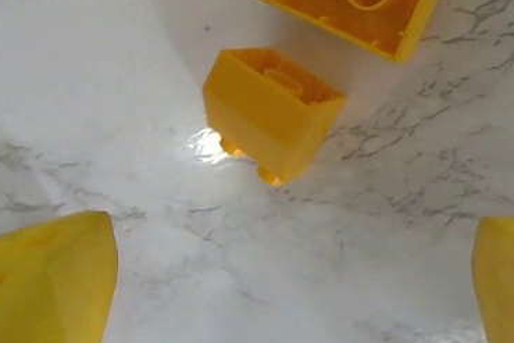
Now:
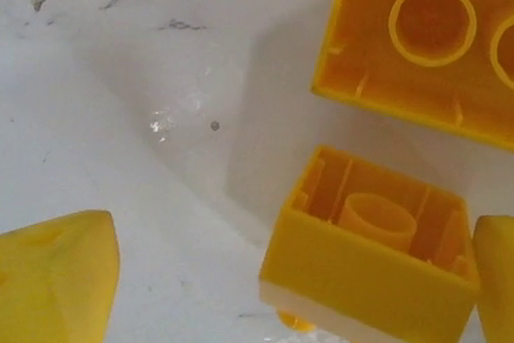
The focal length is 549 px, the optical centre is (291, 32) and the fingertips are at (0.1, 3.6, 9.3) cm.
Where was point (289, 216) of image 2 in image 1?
[223, 55]
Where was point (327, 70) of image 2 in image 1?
out of view
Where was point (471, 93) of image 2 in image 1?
[334, 7]
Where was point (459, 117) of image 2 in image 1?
[321, 17]
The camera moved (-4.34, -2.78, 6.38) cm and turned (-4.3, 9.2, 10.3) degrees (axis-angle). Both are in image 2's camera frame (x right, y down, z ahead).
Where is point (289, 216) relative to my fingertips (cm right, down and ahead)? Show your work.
Same point in image 1: (223, 55)
Lens distortion: small
With the camera's turn undone = (223, 55) rotated by (4.3, -9.2, -10.3) degrees = (133, 34)
Parallax in y = 34 − 216 = -182 px
Pixels from centre = 34 − 32 = 2 px
Depth = (focal length × move down − pixels from centre × move ahead) / parallax = (549 × (-2.78) − 2 × 6.38) / (-182) = (-1526.22 − 12.76) / (-182) = -1538.98 / (-182) = 8.5 cm
Right of the camera = (x − centre x) × depth / focal length = (289 − 291) × 8.5 / 549 = 0.0 cm
Down from the camera = (y − centre y) × depth / focal length = (216 − 32) × 8.5 / 549 = 2.8 cm
Offset = (right, down, depth) − fingertips = (0.0, 2.8, 8.5) − (0.1, 3.6, 9.3) = (-0.1, -0.8, -0.8) cm
Between the fingers? maybe
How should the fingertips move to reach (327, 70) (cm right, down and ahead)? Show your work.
Same point in image 1: out of view, so can't triangulate
Depth by eye ≈ 8.9 cm
Right of the camera = (x − centre x) × depth / focal length = (327 − 291) × 8.9 / 549 = 0.6 cm
Down from the camera = (y − centre y) × depth / focal length = (70 − 32) × 8.9 / 549 = 0.6 cm
Offset = (right, down, depth) − fingertips = (0.6, 0.6, 8.9) − (0.1, 3.6, 9.3) = (0.5, -3.0, -0.4) cm
Between the fingers? no
